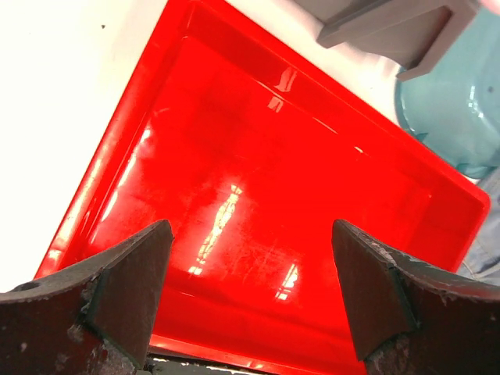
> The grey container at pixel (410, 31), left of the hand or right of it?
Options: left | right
right
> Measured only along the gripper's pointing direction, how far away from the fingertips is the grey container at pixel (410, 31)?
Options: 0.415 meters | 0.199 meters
0.199 meters
